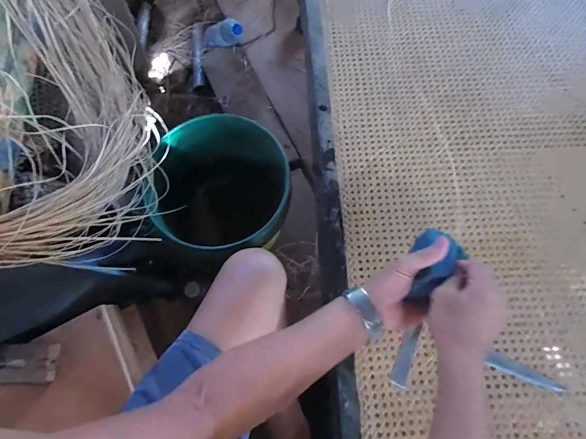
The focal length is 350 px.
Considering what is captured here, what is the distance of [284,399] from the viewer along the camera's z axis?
41.0cm

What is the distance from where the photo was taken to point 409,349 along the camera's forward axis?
57.1 centimetres

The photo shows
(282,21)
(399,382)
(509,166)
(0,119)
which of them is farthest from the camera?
(282,21)

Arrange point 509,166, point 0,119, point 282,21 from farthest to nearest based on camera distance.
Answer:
point 282,21
point 509,166
point 0,119

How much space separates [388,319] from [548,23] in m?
0.771

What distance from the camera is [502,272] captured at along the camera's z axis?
1.994ft

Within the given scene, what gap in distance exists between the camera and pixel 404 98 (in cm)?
70.3

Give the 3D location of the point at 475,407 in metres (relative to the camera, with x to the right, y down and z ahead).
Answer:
(0.183, 0.187, 0.374)

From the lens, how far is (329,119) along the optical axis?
689 millimetres

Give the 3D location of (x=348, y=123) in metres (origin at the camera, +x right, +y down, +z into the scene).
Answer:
(0.110, -0.193, 0.686)

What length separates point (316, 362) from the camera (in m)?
0.423

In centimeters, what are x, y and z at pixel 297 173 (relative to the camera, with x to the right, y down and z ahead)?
(1.2, -13.6, 101.2)

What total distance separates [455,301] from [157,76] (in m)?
1.177

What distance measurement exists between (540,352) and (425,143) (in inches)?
15.25

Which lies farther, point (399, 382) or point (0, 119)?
point (399, 382)

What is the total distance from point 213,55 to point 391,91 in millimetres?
739

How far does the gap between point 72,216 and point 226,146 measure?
1.153 ft

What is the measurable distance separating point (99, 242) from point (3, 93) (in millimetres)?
246

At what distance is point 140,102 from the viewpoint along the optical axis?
667 mm

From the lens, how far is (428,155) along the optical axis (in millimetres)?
668

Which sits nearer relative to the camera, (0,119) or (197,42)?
(0,119)

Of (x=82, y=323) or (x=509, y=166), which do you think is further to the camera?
(x=509, y=166)

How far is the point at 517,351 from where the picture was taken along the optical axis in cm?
57.4
